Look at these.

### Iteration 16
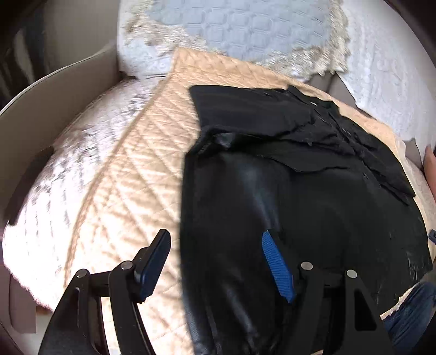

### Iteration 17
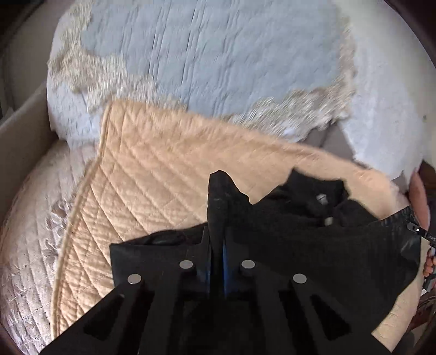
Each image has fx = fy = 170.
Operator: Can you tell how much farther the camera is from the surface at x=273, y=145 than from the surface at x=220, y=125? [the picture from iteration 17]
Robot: 4.7 centimetres
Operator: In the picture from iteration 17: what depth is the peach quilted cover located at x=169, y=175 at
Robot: 21.6 centimetres
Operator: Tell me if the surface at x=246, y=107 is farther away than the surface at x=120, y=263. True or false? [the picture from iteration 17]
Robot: True
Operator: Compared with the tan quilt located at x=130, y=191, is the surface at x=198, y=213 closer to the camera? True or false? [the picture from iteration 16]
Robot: True
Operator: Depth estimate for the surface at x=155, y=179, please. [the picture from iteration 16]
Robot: 16.7 centimetres
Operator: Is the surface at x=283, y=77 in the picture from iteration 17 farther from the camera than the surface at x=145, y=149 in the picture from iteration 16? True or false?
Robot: True
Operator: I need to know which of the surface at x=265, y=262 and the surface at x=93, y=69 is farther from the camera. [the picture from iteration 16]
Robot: The surface at x=93, y=69
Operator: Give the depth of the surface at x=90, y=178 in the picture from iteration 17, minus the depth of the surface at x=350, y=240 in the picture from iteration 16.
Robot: 4.5 centimetres
